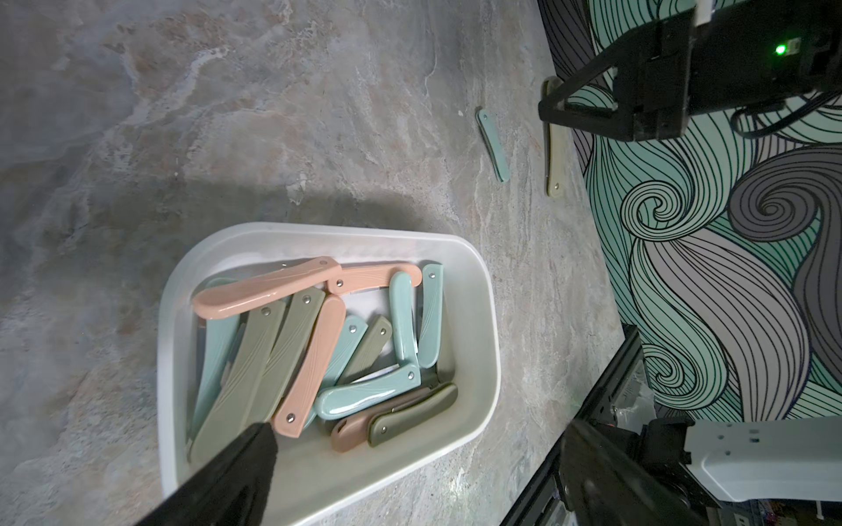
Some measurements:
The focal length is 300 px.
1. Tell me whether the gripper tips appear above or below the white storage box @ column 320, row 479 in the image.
The gripper tips appear above the white storage box @ column 320, row 479 in the image.
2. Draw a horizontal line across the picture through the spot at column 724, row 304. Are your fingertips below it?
Yes.
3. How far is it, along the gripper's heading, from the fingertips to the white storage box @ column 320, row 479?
Around 5.2 cm forward.
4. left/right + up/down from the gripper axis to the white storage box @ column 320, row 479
Move 6.3 cm left and 11.6 cm down.
